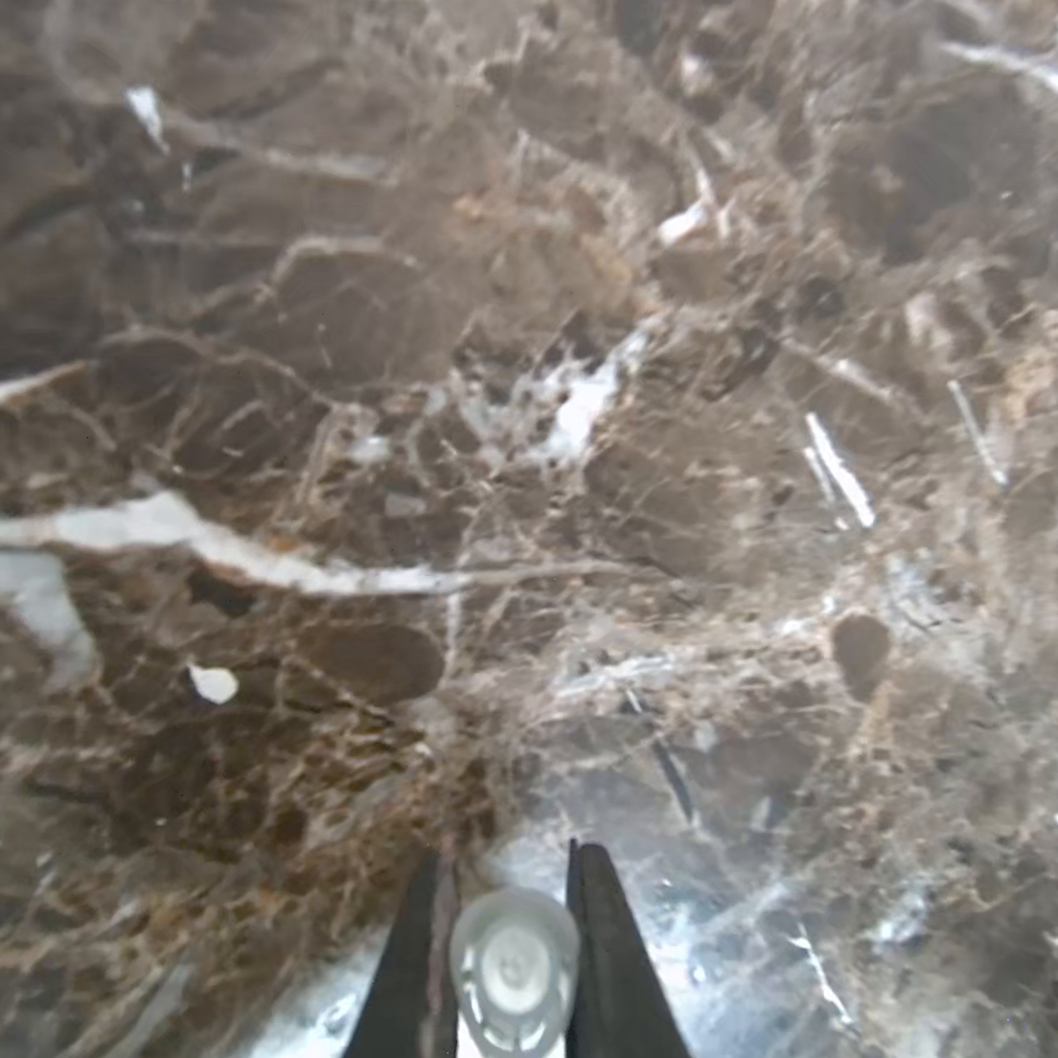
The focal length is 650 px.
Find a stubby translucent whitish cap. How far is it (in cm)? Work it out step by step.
Location: (514, 946)
Opposite edges: (452, 976), (573, 989)
Apparent size = sqrt((573 - 452)^2 + (989 - 976)^2) = 122 px
Physical size ≈ 1.3 cm
Distance = focal length * physical size / apparent size = 650 * 1.3 / 122 = 6.9 cm
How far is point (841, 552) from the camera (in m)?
0.131
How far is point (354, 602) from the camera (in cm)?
9.6
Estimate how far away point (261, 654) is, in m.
0.092
